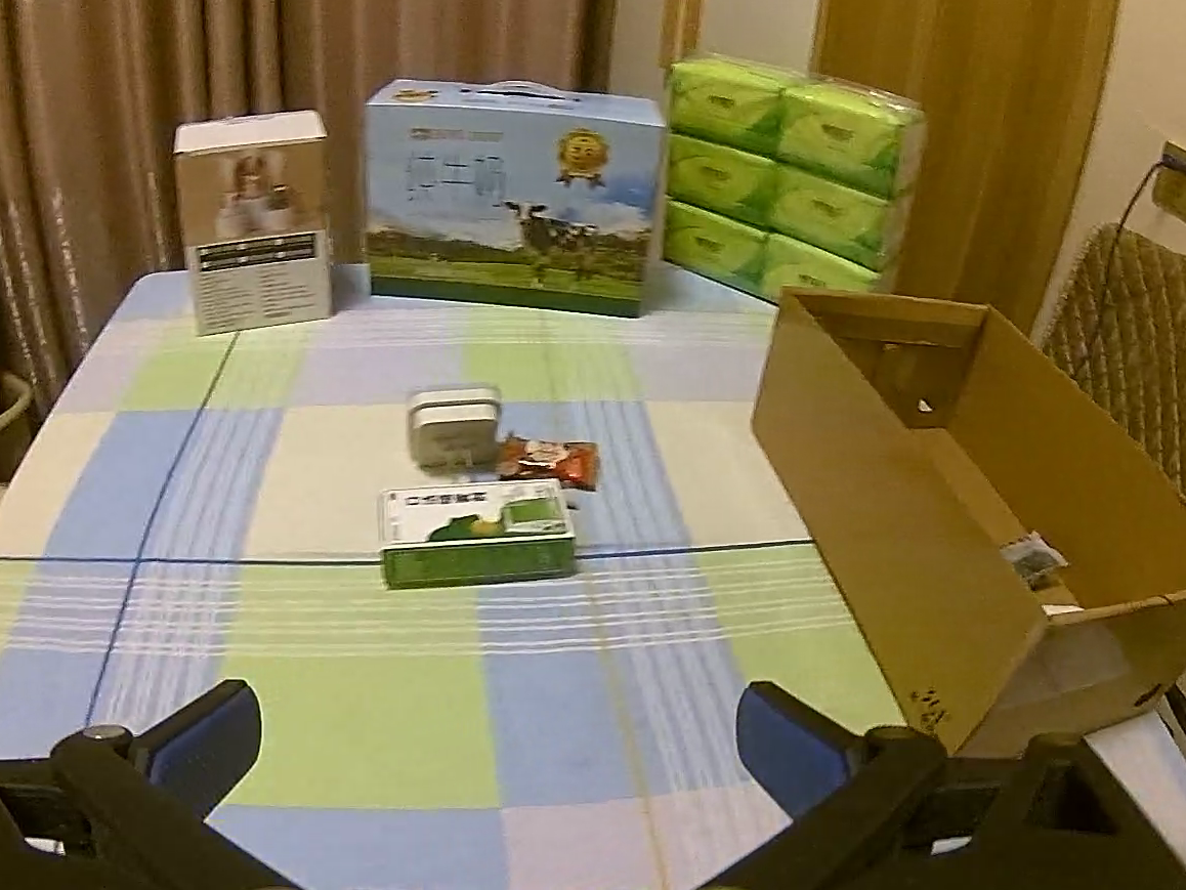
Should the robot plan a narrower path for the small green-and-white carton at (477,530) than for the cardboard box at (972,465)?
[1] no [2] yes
2
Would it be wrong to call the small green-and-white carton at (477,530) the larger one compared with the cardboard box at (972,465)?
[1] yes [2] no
1
